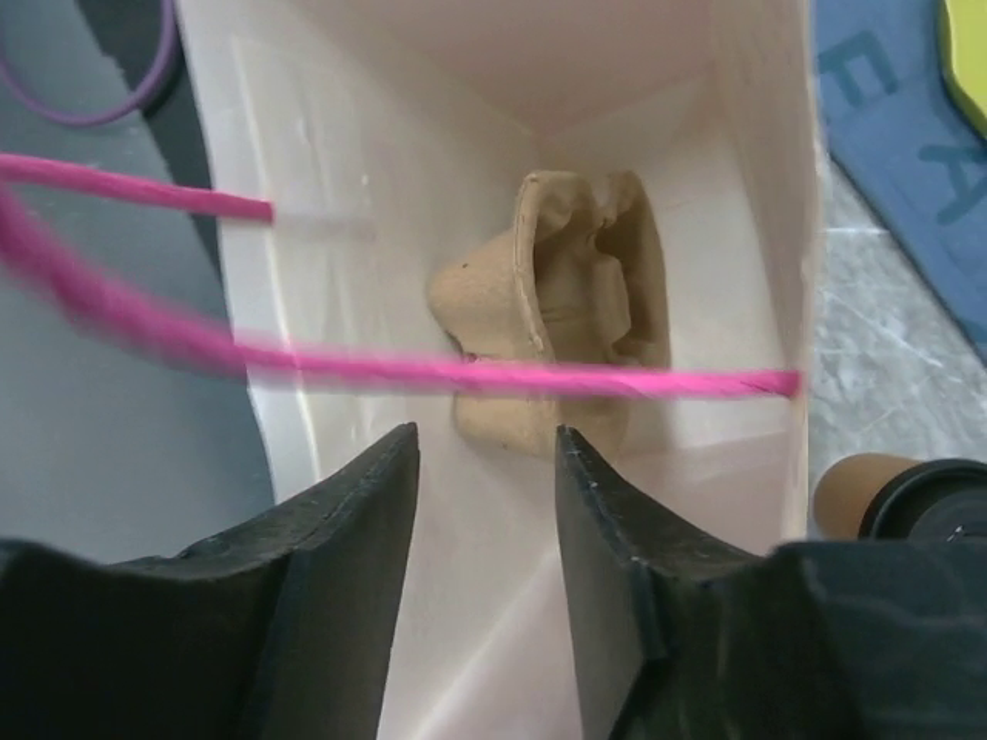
left/right distance from the fingertips to the paper bag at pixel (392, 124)
[centimeters]
left by 3.5
Along the gripper's pointing direction, how far is the fingertip plane from the paper bag, in centimeters? Just the number.
12.1
